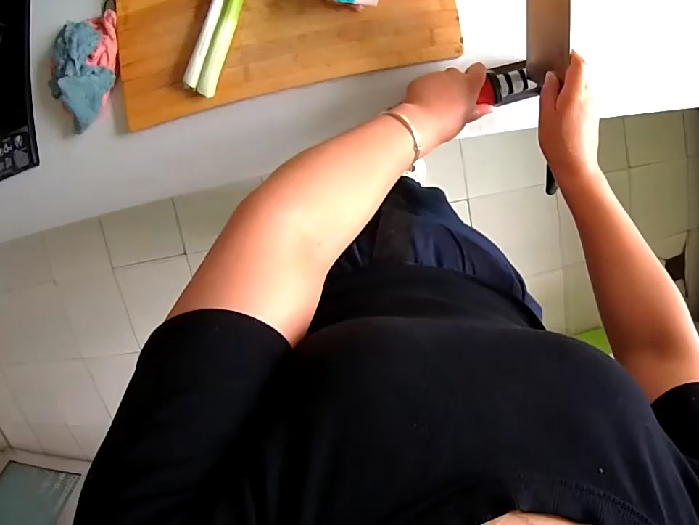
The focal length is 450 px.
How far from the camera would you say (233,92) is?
0.487 metres

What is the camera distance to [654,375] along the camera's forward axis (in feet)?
0.924

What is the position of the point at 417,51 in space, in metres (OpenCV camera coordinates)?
(0.072, -0.247, 0.479)

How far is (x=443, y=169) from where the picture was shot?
50.53 inches

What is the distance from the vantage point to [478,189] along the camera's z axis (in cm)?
129.8

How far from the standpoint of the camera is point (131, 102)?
19.38 inches

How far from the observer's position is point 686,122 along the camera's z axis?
1.238 meters

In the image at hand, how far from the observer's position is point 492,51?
496mm

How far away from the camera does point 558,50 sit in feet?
1.247

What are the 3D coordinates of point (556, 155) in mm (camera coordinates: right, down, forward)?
(203, -105, 398)

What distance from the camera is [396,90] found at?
1.694 feet

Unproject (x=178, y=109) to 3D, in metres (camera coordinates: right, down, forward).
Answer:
(-0.214, -0.171, 0.487)
